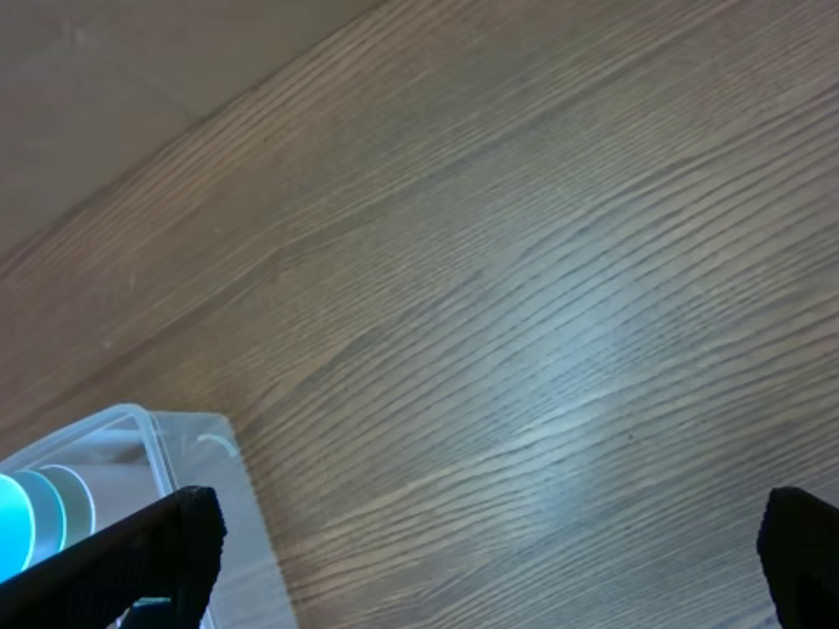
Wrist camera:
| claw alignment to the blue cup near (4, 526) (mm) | 310 to the left, 205 down |
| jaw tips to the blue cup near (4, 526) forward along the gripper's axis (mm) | 198 |
